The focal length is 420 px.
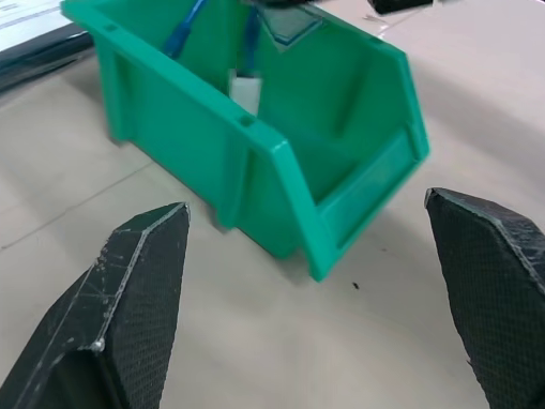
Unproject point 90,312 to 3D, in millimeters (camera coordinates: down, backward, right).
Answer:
(16, -62, -27)

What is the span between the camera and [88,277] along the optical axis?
2.65 inches

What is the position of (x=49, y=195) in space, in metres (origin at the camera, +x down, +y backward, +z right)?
(-0.005, -0.225, -0.120)

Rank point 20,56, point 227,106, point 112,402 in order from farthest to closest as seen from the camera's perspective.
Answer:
point 20,56 → point 227,106 → point 112,402

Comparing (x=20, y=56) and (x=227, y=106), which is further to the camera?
(x=20, y=56)

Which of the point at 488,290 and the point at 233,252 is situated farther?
the point at 233,252

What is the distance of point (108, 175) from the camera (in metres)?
0.242

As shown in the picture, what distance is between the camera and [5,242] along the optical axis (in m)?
0.204

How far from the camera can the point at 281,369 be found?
0.186 metres

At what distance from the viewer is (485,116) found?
0.345m

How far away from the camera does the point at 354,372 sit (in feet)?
0.622

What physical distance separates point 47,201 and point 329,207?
0.149 metres

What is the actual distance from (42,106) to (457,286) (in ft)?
0.893

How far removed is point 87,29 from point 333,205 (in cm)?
15.0

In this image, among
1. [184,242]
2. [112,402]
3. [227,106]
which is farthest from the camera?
[227,106]

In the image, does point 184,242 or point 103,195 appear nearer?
point 184,242

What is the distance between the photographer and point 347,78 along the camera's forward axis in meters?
0.235

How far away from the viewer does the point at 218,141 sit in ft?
0.640

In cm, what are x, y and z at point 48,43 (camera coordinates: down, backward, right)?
(-10.5, -26.7, -14.5)

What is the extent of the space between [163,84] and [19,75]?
0.133 metres

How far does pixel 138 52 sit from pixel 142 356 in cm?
15.9

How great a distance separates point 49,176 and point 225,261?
0.111 m

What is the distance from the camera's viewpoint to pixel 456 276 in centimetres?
8.7
